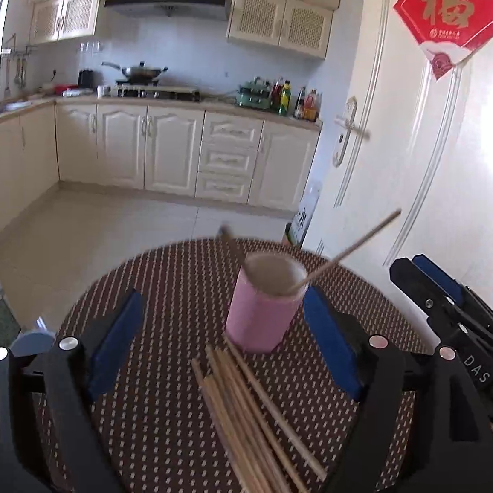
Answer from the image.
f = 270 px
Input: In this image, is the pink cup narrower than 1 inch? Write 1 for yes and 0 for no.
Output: 0
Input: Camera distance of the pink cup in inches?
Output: Around 10.8 inches
